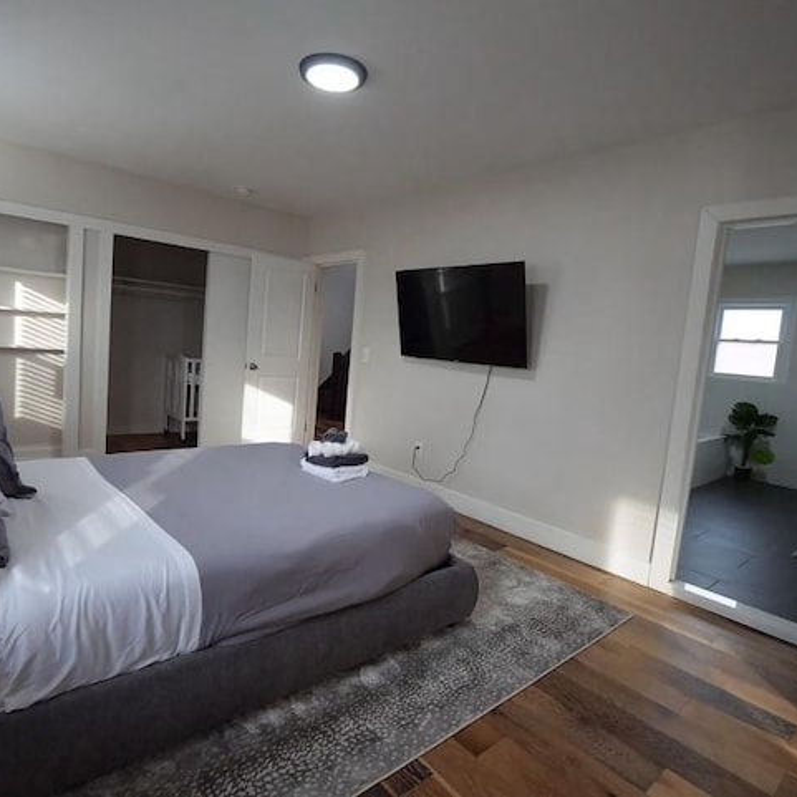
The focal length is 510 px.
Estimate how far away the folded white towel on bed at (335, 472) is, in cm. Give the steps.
Edge pixels: (302, 469), (368, 473)
Actual size: about 32.4 cm
Apparent size = sqrt((368 - 302)^2 + (473 - 469)^2) = 66 px
Distance = focal length * actual size / apparent size = 510 * 32.4 / 66 = 250.4 cm
